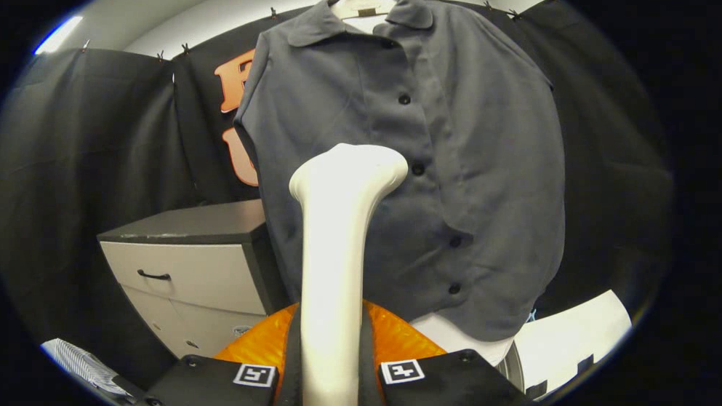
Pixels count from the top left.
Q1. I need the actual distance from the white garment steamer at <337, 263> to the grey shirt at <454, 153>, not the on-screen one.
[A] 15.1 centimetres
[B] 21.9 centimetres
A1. B

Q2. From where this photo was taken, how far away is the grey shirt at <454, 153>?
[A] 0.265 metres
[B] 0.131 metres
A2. A

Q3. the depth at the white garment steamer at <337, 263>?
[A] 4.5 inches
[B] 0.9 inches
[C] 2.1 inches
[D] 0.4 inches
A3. A

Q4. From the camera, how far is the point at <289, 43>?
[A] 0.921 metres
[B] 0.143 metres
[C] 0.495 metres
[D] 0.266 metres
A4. D

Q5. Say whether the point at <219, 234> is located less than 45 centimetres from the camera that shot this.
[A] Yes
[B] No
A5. A

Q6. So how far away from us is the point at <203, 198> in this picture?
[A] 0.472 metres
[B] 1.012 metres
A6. B

